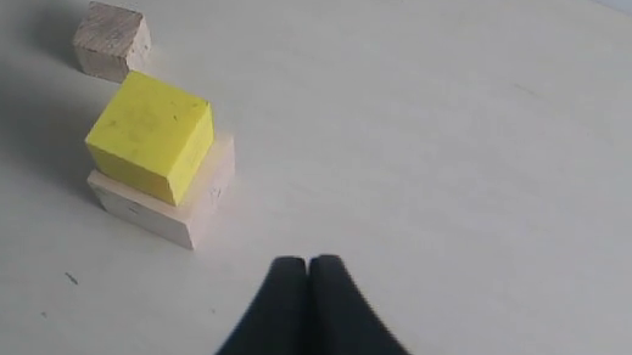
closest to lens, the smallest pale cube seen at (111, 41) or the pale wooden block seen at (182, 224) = pale wooden block
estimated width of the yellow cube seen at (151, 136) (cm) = 7.7
